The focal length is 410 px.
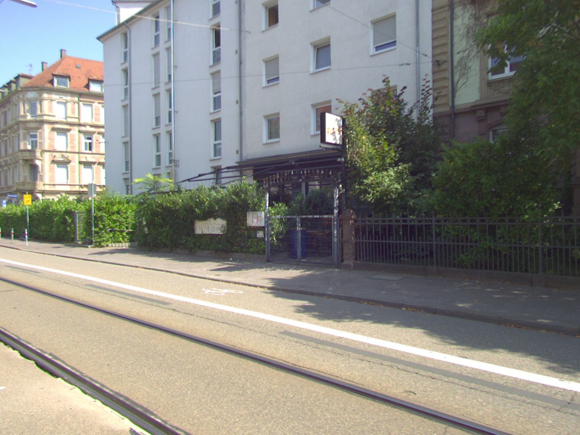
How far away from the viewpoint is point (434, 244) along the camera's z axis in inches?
382

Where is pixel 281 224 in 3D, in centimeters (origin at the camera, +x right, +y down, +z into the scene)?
(-29, 21, 1368)

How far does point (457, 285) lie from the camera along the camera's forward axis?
8.77 metres

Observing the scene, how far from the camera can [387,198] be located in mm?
10846

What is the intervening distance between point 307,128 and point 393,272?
34.9 feet

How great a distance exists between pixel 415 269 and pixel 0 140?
57402 mm

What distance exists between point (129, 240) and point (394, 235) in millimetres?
15209

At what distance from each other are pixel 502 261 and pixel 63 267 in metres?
13.1

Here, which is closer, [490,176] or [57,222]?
[490,176]

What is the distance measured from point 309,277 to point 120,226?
552 inches

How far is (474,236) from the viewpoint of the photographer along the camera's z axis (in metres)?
9.22

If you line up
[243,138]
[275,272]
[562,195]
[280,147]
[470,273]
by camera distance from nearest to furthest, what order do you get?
[562,195] → [470,273] → [275,272] → [280,147] → [243,138]

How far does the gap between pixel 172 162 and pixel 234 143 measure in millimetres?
5670

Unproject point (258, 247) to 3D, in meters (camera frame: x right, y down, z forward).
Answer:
(-1.01, 0.95, 13.25)

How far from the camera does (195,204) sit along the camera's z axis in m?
15.1

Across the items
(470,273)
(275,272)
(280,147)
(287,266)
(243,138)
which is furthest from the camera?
(243,138)

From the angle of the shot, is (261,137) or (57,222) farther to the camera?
(57,222)

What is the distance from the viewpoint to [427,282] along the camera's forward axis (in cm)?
928

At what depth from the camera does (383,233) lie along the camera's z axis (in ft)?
38.0

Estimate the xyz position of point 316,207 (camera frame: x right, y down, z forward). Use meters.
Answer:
(0.99, -0.35, 15.18)

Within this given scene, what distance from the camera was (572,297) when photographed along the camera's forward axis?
291 inches

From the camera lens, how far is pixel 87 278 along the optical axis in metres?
10.6

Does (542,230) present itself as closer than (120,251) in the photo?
Yes
